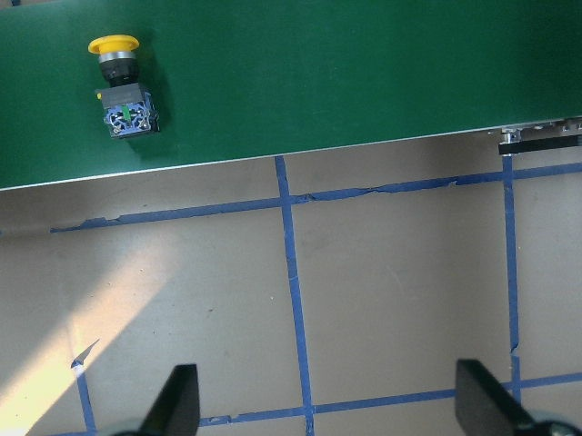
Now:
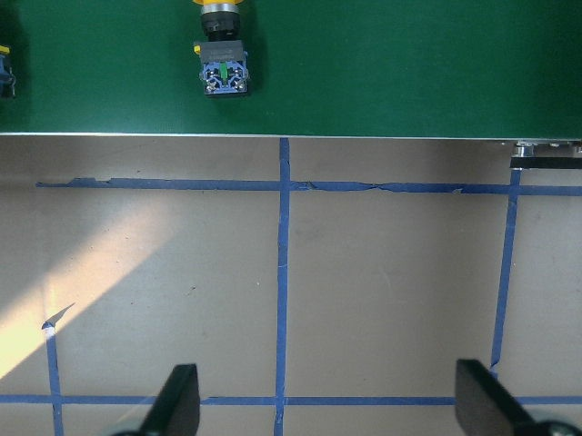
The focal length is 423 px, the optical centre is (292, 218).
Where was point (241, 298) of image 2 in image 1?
[257, 314]
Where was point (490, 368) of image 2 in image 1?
[510, 353]
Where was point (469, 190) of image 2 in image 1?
[464, 181]
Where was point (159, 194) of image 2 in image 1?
[167, 225]
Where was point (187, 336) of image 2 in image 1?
[211, 358]
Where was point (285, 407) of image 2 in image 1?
[315, 415]
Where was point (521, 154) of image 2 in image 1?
[508, 141]
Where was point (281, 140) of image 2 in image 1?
[275, 158]
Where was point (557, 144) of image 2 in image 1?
[541, 127]
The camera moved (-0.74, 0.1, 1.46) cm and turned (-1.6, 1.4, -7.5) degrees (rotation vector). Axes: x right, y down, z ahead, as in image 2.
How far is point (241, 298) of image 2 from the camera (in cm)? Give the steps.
In image 1: (257, 314)
Lens distortion: small
Corrected for the turn = (257, 314) rotated by (1.6, -1.4, 7.5) degrees = (235, 296)
Disparity in x = 235 - 241 = -6 px, too small to triangulate
Estimated depth ≈ 44.7 cm
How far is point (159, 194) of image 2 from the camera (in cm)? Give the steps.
In image 1: (167, 225)
Lens distortion: small
Corrected for the turn = (167, 225) rotated by (1.6, -1.4, 7.5) degrees = (157, 196)
Disparity in x = 157 - 159 = -2 px, too small to triangulate
Estimated depth ≈ 42.7 cm
